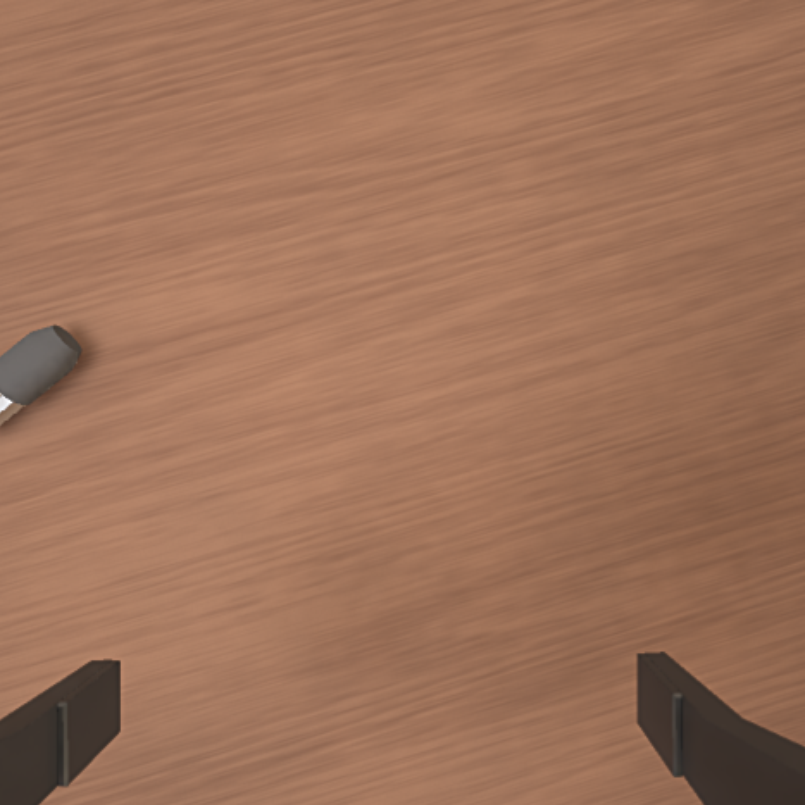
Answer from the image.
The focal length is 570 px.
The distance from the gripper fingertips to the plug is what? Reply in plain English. It's 13.3 centimeters.
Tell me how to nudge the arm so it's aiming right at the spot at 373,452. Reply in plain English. Move 0.7 centimeters to the left and 4.4 centimeters up to align with the spot at 373,452.
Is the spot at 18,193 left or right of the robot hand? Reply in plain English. For the spot at 18,193, it's left.
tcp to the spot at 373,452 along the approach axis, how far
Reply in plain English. About 6.1 centimeters.
